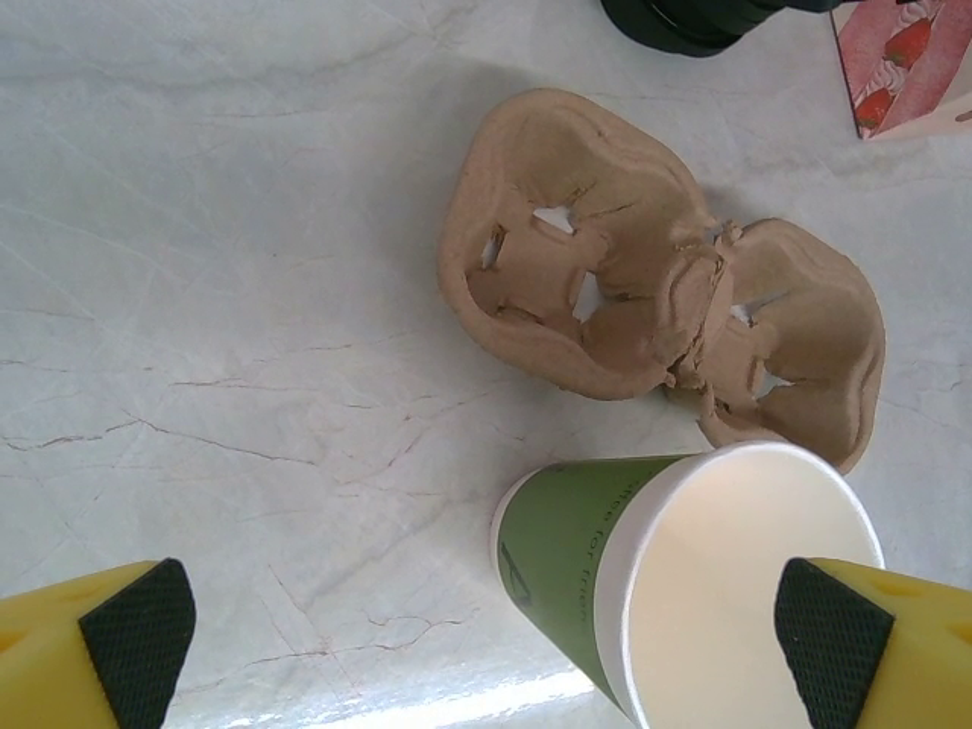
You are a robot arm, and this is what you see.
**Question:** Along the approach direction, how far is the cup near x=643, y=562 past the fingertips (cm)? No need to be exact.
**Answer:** Around 3 centimeters.

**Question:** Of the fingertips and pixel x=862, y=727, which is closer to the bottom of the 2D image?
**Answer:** Pixel x=862, y=727.

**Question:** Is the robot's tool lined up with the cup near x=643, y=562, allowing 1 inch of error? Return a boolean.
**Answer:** False

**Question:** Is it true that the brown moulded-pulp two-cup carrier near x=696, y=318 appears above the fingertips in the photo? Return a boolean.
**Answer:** True.

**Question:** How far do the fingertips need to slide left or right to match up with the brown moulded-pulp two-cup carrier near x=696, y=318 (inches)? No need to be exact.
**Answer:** Right by 3 inches.

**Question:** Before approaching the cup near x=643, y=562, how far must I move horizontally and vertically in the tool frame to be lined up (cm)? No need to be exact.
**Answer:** Right by 4 centimeters, down by 3 centimeters.

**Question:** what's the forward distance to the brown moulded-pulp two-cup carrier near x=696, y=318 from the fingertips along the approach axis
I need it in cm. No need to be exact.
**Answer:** Around 14 centimeters.

